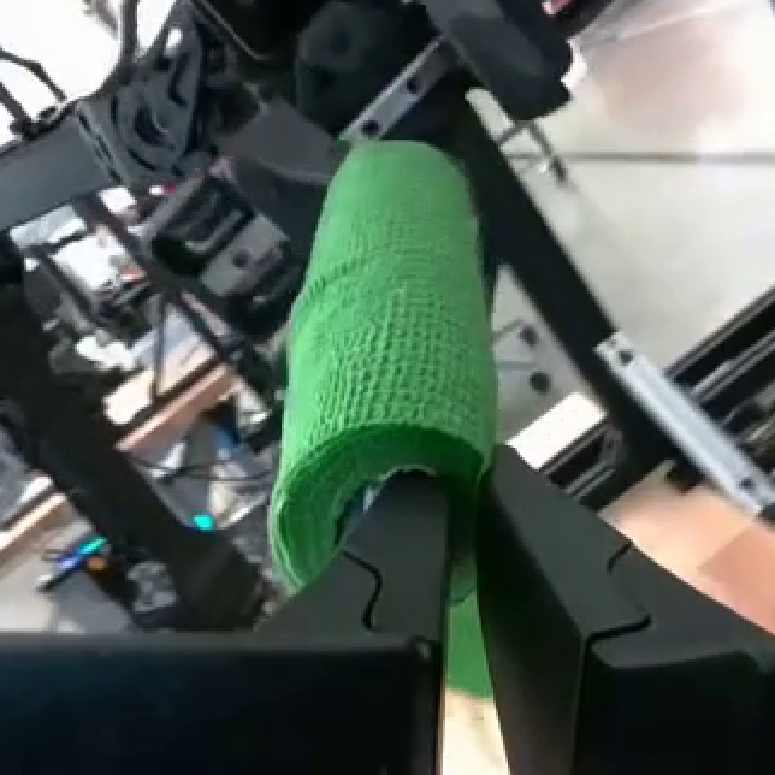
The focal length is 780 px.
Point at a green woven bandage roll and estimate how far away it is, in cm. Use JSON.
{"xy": [391, 388], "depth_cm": 10.3}
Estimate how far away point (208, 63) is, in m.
0.31
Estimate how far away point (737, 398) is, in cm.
59.6
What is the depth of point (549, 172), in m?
4.21
